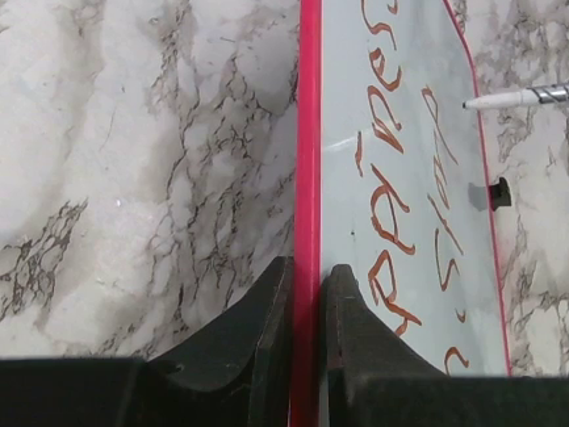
Input: Can you estimate how far point (208, 291) is from point (309, 260)? In meters, please.
Output: Roughly 0.190m in a straight line.
Input: Hey, which is nearer the camera, point (243, 410) or point (175, 97)?
Output: Point (243, 410) is closest.
Input: what is distance of point (164, 70) to the camera
In meters, please.
Output: It's roughly 0.357m from the lens.
Input: point (134, 202) further than 0.2m from cam
Return a boolean.
Output: true
Input: Along the viewing direction, how far away is point (208, 291)? In meters, please.
Output: It's 0.317m away.
